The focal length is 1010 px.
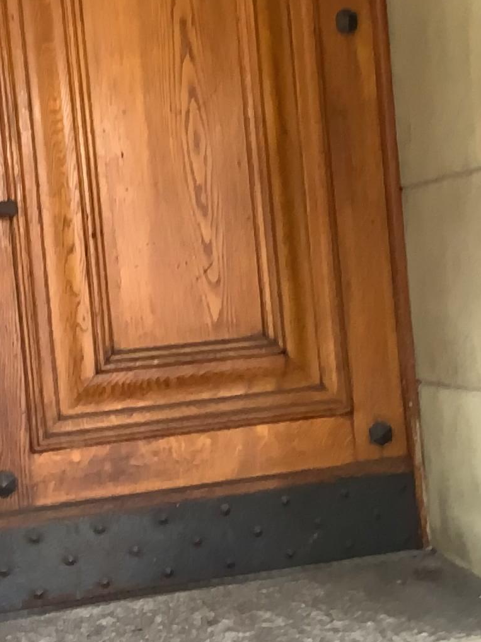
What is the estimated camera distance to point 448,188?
245 centimetres

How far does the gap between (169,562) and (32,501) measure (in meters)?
0.38

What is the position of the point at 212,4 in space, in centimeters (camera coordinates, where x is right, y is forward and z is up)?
(-7, 256, 81)

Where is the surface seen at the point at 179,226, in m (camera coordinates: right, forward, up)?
(-0.16, 2.55, 0.24)

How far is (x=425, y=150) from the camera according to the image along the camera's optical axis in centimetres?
255

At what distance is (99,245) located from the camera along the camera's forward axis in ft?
8.19

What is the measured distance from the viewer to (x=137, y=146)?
251 centimetres

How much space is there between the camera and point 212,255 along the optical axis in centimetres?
257

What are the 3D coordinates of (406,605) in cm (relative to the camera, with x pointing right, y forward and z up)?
(37, 230, -64)

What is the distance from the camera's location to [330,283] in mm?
2670

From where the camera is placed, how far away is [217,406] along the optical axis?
8.49ft

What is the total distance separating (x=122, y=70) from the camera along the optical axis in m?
2.50

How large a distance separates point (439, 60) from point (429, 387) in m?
0.82

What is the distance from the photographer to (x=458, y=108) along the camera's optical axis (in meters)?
2.37
